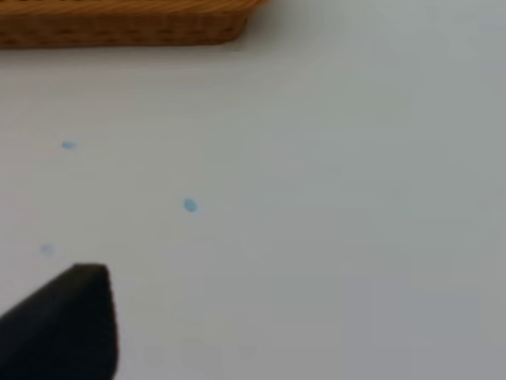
Query: The tan basket @ (130,14) closer than 89 cm to the fingertips? Return a boolean.
Result: True
